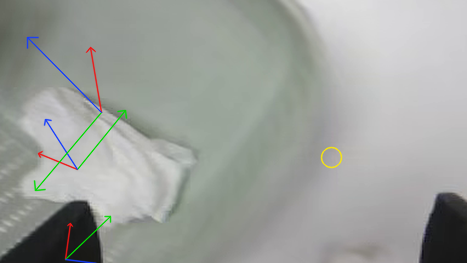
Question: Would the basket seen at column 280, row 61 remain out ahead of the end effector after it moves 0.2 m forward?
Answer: no

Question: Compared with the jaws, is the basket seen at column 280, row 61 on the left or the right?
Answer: right

